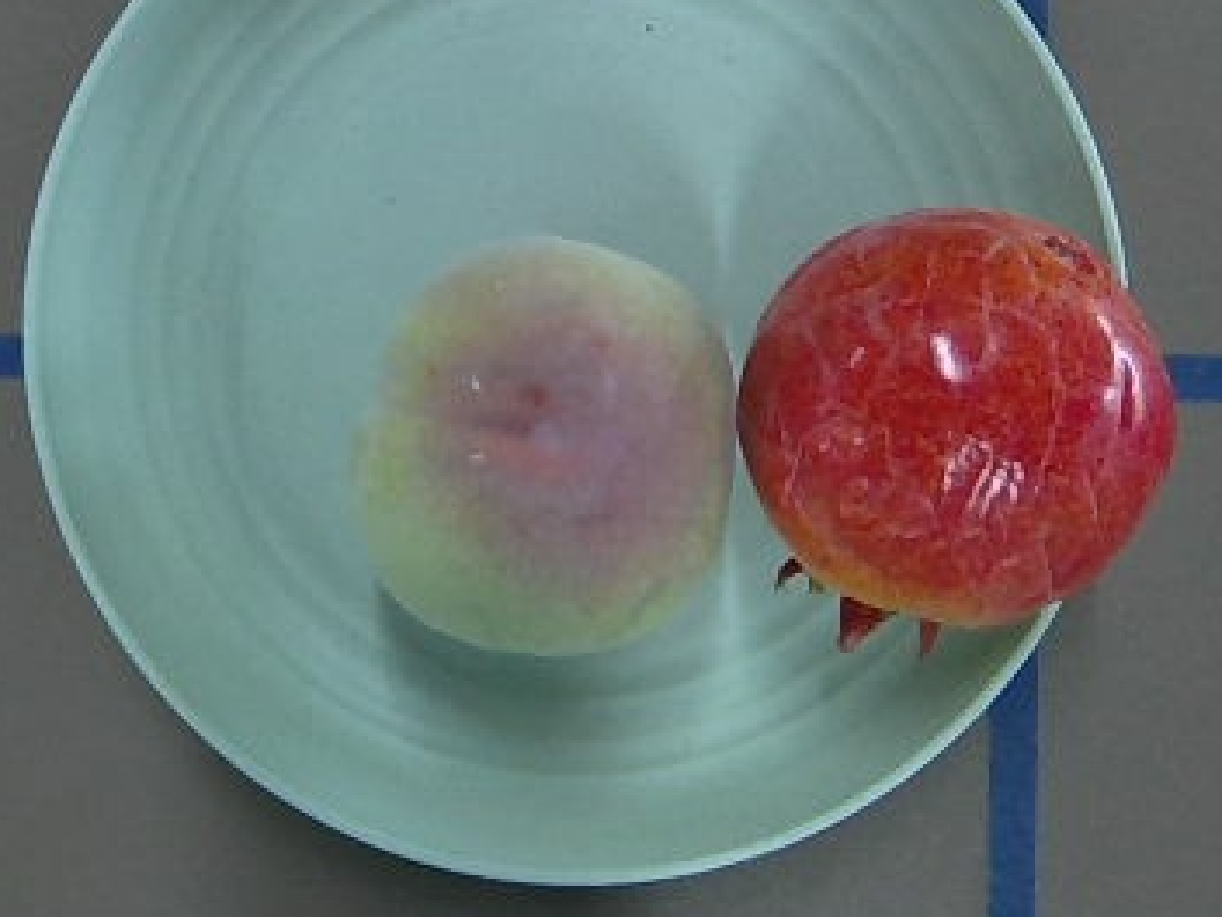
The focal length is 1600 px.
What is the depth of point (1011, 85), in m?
0.337
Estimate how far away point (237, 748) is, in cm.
34.1
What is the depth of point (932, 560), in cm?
28.4
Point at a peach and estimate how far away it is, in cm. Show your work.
Location: (543, 453)
Edge pixels: (516, 652), (577, 244)
Size in the image = √((577 − 516)² + (652 − 244)²) = 413 px
Actual size ≈ 7.8 cm
Depth = focal length × actual size / size in the image = 1600 × 7.8 / 413 = 30.2 cm
